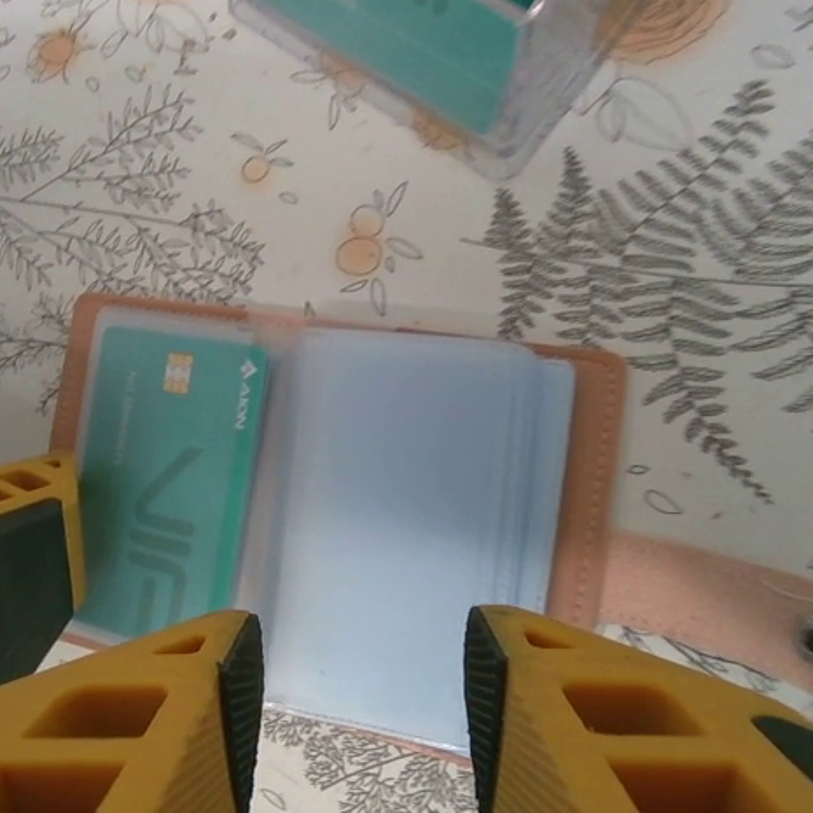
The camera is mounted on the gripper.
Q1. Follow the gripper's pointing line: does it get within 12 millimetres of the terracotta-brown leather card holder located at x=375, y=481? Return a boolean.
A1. False

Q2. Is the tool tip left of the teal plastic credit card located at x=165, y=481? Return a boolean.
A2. False

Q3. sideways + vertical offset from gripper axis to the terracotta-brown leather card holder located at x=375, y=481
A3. 3 millimetres right, 30 millimetres down

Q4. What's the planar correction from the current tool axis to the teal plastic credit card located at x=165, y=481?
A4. 55 millimetres left, 36 millimetres down

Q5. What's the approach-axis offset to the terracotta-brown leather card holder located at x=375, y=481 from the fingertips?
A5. 84 millimetres

